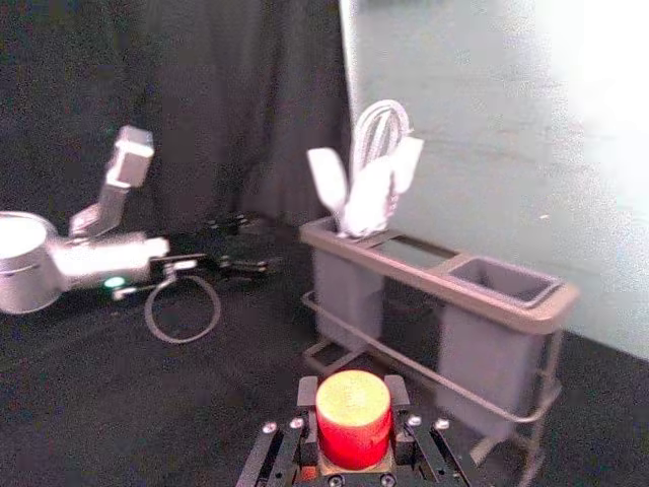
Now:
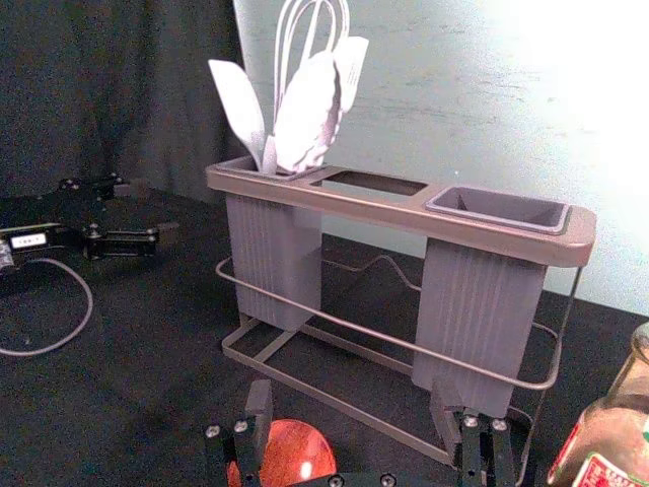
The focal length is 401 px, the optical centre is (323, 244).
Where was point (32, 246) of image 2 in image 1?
[186, 268]
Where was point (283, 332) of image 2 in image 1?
[350, 351]
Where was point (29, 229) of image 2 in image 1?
[185, 257]
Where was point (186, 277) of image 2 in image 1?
[285, 297]
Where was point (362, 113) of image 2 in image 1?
[453, 156]
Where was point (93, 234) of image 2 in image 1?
[224, 264]
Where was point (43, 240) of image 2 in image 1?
[192, 265]
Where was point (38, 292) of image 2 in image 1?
[182, 297]
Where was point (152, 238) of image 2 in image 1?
[263, 269]
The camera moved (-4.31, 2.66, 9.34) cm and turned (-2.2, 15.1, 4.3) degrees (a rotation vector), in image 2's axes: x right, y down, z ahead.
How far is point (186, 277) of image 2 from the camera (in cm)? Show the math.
Same point in image 1: (285, 297)
Lens distortion: small
With the camera's turn undone = (285, 297) rotated by (2.2, -15.1, -4.3) degrees = (177, 291)
Disparity in y = 291 − 277 = 14 px
Pixels from centre = 291 − 244 = 47 px
Depth = (focal length × move down − pixels from centre × move ahead) ÷ disparity = (401 × 2.66 − 47 × 9.34) ÷ 14 = (1066.66 − 438.98) ÷ 14 = 627.68 ÷ 14 = 44.8 cm
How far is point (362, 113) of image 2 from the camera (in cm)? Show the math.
Same point in image 1: (453, 156)
Lens distortion: small
With the camera's turn undone = (453, 156) rotated by (2.2, -15.1, -4.3) degrees = (337, 139)
Disparity in y = 139 − 113 = 26 px
Pixels from centre = 139 − 244 = -105 px
Depth = (focal length × move down − pixels from centre × move ahead) ÷ disparity = (401 × 2.66 − (-105) × 9.34) ÷ 26 = (1066.66 − (-980.7)) ÷ 26 = 2047.36 ÷ 26 = 78.7 cm
